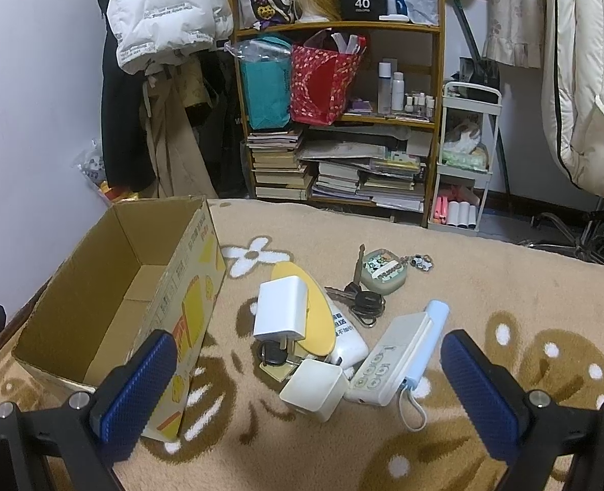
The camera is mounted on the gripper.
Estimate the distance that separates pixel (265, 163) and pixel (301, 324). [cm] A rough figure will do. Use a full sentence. Measured point to point, pixel (265, 163) and pixel (301, 324) are 92 cm apart.
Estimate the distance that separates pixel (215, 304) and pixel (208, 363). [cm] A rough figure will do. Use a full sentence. Measured point to point, pixel (215, 304) and pixel (208, 363) are 8 cm apart.
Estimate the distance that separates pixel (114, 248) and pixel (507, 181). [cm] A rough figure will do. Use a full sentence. Measured point to point, pixel (114, 248) and pixel (507, 181) are 140 cm apart.
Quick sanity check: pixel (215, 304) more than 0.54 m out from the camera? no
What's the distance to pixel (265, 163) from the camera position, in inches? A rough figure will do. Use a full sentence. The camera sees pixel (265, 163) at a depth of 44 in.
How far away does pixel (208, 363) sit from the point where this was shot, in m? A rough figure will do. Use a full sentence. Looking through the camera, pixel (208, 363) is about 0.30 m away.
